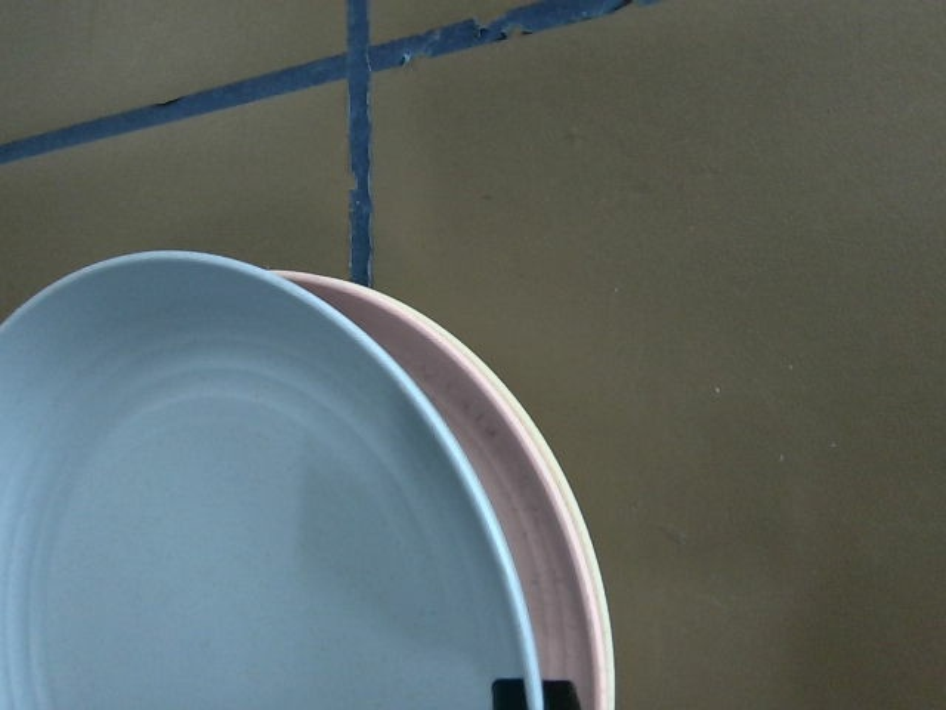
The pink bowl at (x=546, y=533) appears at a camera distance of 7 inches.
